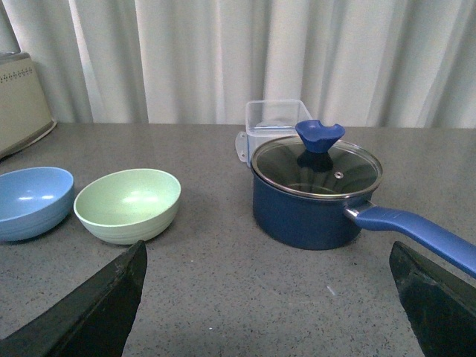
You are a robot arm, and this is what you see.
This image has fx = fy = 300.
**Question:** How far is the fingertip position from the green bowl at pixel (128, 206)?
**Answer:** approximately 37.5 cm

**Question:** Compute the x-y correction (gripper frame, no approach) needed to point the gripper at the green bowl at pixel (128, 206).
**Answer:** left: 17.1 cm, down: 17.9 cm

